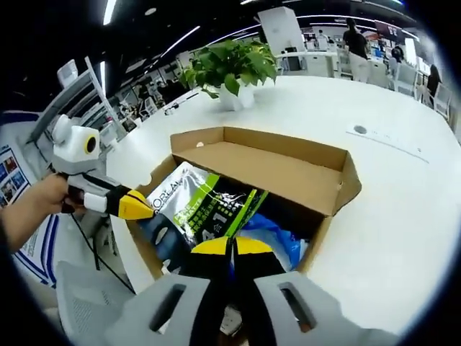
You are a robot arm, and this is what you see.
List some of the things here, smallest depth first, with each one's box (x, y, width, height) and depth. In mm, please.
blue plastic package: [239, 213, 68, 57], 135 mm
silver face mask packet: [138, 162, 130, 110], 172 mm
open cardboard box: [127, 127, 235, 152], 178 mm
green potted plant: [180, 40, 97, 70], 432 mm
white pillar: [176, 51, 16, 18], 4879 mm

